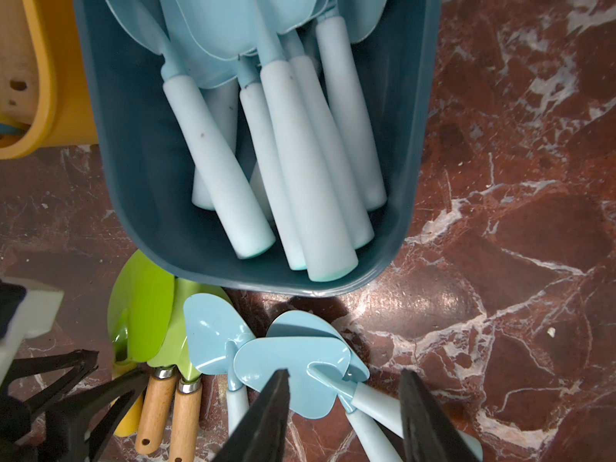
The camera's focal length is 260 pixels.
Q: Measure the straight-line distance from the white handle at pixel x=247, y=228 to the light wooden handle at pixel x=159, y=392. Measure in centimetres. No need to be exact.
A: Around 20 centimetres, point to point.
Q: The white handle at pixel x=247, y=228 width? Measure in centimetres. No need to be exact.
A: I'd say 2 centimetres.
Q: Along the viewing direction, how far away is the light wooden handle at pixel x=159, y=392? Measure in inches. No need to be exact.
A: The depth is 10 inches.
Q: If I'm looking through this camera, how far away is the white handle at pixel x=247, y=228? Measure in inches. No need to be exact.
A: Estimated at 6 inches.
